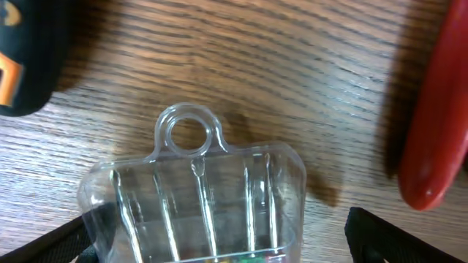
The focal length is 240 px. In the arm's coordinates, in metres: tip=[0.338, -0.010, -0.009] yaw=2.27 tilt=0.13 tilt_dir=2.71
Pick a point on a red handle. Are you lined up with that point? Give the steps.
Red handle: at (439, 109)
Spot straight below the gripper: (231, 217)
Error right in the picture ≈ 0.066 m
Error up in the picture ≈ 0.046 m
Picture right, in the arm's axes = (cos(yaw), sin(yaw)) = (cos(2.27), sin(2.27)) = (-0.644, 0.765)
Picture up, in the arm's axes = (-sin(yaw), cos(yaw)) = (-0.765, -0.644)
Move = error right * picture right + error up * picture up = 0.066 * (-0.644, 0.765) + 0.046 * (-0.765, -0.644) = (-0.078, 0.021) m
New position = tip + move = (0.338, -0.010) + (-0.078, 0.021) = (0.260, 0.011) m
Distance to move = sqrt((-0.078)^2 + 0.021^2) = 0.081 m
Lined up (within 0.02 m)? 0.081 >= 0.02, so no
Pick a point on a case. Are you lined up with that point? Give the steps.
Case: at (197, 190)
Spot straight below the gripper: (231, 217)
Error right in the picture ≈ -0.012 m
Error up in the picture ≈ 0.013 m
Picture right, in the arm's axes = (cos(yaw), sin(yaw)) = (cos(2.27), sin(2.27)) = (-0.644, 0.765)
Picture up, in the arm's axes = (-sin(yaw), cos(yaw)) = (-0.765, -0.644)
Move = error right * picture right + error up * picture up = -0.012 * (-0.644, 0.765) + 0.013 * (-0.765, -0.644) = (-0.002, -0.018) m
New position = tip + move = (0.338, -0.010) + (-0.002, -0.018) = (0.336, -0.028) m
Distance to move = sqrt((-0.002)^2 + (-0.018)^2) = 0.018 m
Lined up (within 0.02 m)? 0.018 < 0.02, so yes
